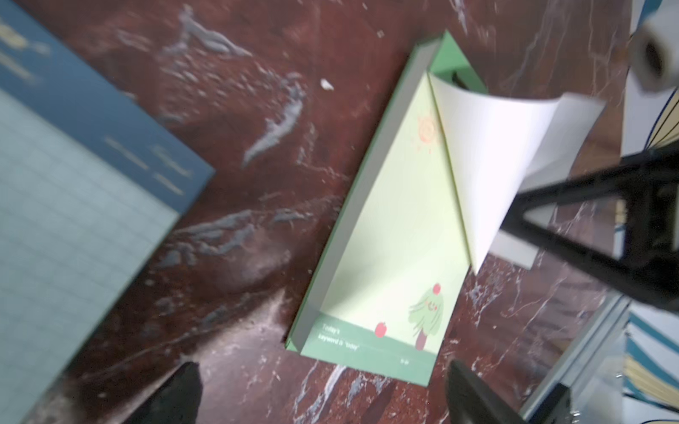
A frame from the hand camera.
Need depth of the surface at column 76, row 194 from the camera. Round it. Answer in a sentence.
The surface at column 76, row 194 sits 7 cm from the camera.

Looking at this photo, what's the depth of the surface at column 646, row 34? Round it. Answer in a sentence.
From the viewpoint of this photo, the surface at column 646, row 34 is 16 cm away.

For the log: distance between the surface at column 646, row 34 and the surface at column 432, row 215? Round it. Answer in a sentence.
Between the surface at column 646, row 34 and the surface at column 432, row 215, the distance is 14 cm.

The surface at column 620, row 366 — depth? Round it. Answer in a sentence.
The distance between the lens and the surface at column 620, row 366 is 46 cm.

